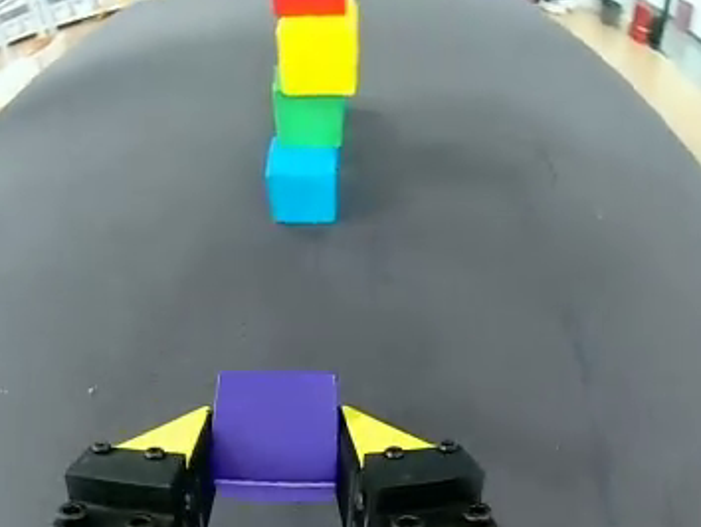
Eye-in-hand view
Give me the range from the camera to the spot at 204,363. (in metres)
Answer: 0.147 m
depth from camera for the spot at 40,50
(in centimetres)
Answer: 213.5 cm
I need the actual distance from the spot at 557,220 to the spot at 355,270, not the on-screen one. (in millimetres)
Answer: 114 mm
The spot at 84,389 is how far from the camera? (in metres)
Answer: 0.135 m
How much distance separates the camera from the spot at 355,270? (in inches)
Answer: 7.0 in
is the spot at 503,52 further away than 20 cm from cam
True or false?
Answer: True
